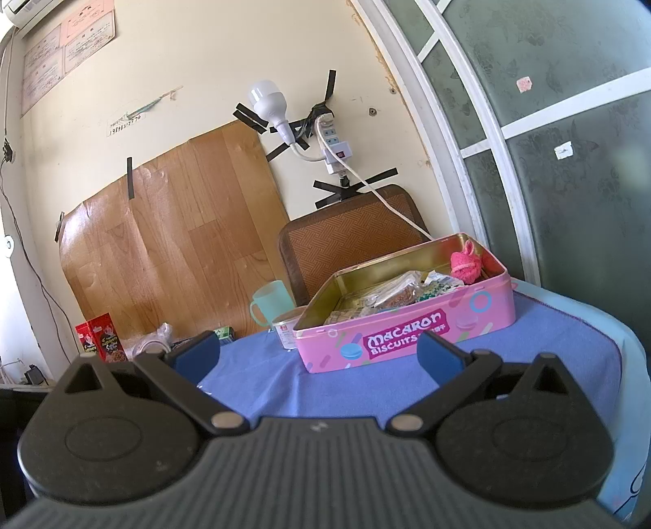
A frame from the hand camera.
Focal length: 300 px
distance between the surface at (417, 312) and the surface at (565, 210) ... 30 centimeters
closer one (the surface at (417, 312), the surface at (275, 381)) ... the surface at (417, 312)
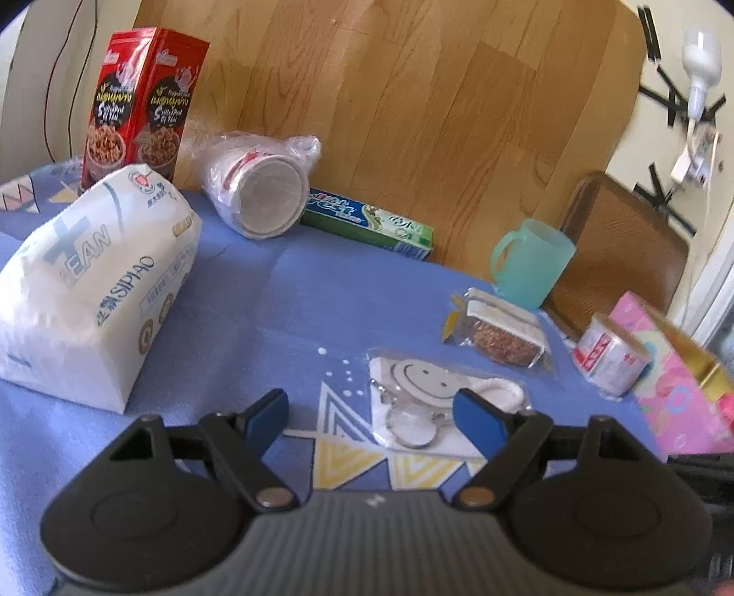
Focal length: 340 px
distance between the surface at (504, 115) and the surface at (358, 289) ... 32 centimeters
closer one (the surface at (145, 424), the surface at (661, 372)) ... the surface at (145, 424)
